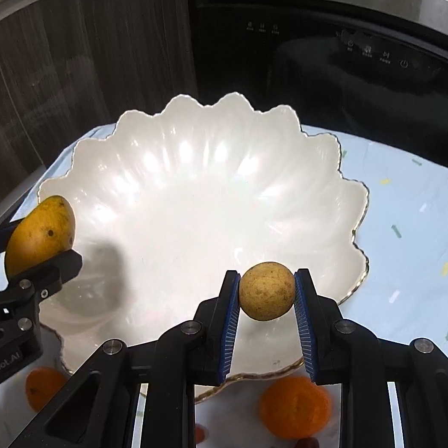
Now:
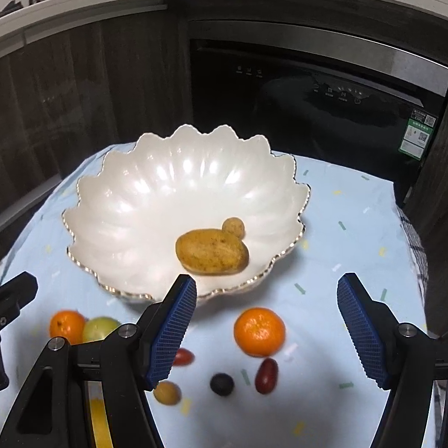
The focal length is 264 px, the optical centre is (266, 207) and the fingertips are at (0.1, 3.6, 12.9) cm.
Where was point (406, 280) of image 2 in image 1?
out of view
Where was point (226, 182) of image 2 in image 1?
[239, 172]
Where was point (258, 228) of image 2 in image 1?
[286, 242]
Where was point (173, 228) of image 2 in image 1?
[167, 243]
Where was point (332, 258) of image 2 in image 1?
[387, 280]
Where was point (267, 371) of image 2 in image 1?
out of view
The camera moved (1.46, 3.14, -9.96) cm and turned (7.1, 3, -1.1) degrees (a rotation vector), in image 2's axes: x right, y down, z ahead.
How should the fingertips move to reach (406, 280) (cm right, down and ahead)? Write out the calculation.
Same point in image 1: out of view, so can't triangulate
Depth: about 26.5 cm
Right of the camera: about 16.2 cm
Down from the camera: about 8.3 cm
From the fingertips = (right, down, depth) - fingertips = (16.2, 8.3, 26.5) - (0.1, 3.6, 12.9) = (16.1, 4.7, 13.6) cm
Between the fingers? no
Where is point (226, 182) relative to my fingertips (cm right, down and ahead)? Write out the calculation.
Same point in image 1: (239, 172)
Lens distortion: small
Without the rotation = (239, 172) rotated by (-7.1, -3, 1.1) degrees = (226, 204)
Parallax in y = 204 - 182 = 22 px
Pixels from centre = 204 - 207 = -3 px
Depth = (focal length * move down - pixels from centre * move ahead) / parallax = (264 * 3.14 - (-3) * (-9.96)) / 22 = (828.96 - 29.88) / 22 = 799.08 / 22 = 36.3 cm
Right of the camera = (x - centre x) * depth / focal length = (226 - 266) * 36.3 / 264 = -5.5 cm
Down from the camera = (y - centre y) * depth / focal length = (182 - 207) * 36.3 / 264 = -3.4 cm
From the fingertips = (right, down, depth) - fingertips = (-5.5, -3.4, 36.3) - (0.1, 3.6, 12.9) = (-5.6, -7.0, 23.4) cm
Between the fingers? no
